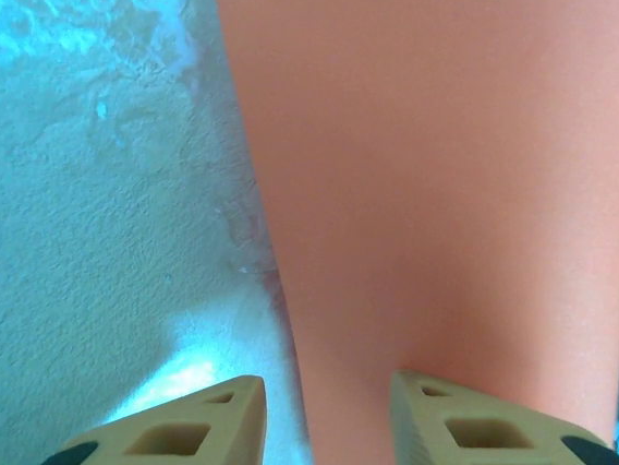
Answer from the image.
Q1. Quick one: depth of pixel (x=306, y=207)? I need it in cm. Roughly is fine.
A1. 11 cm

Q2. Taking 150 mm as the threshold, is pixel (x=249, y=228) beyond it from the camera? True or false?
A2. false

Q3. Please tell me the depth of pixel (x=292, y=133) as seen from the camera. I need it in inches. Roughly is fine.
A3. 4 in

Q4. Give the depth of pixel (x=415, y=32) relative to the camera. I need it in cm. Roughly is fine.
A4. 8 cm

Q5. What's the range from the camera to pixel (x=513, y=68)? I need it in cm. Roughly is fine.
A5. 7 cm

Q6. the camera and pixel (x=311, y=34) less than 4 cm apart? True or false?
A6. false

